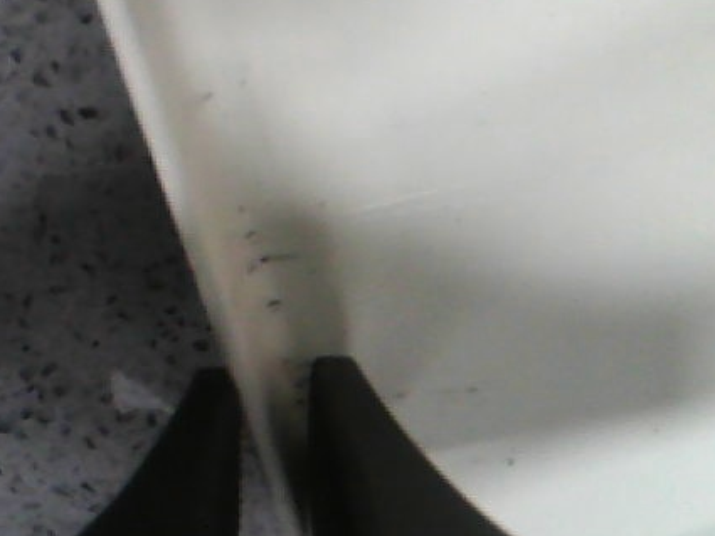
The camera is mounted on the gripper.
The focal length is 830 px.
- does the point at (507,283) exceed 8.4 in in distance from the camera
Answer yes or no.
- No.
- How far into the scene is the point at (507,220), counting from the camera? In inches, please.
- 5.2 in.
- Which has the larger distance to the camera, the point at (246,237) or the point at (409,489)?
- The point at (246,237).
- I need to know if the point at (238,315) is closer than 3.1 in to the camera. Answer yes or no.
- No.
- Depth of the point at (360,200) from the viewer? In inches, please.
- 5.0 in.
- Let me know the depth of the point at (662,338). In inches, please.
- 5.5 in.
